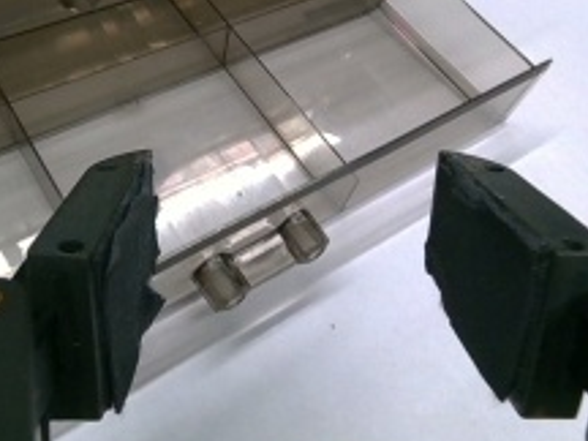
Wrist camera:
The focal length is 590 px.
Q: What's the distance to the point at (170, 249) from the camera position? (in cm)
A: ~16.1 centimeters
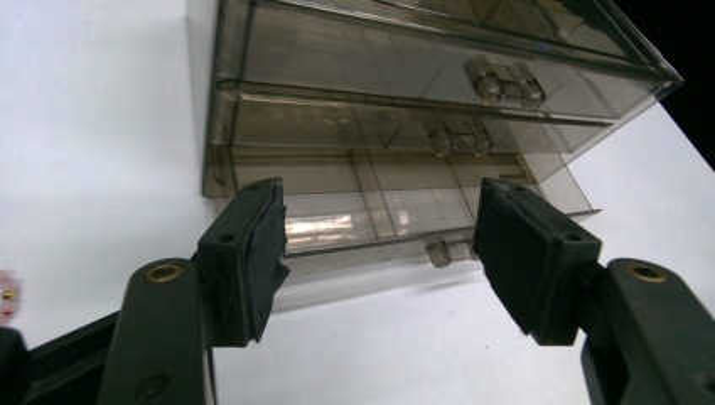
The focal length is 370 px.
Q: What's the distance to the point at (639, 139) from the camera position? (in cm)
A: ~39.1 centimeters
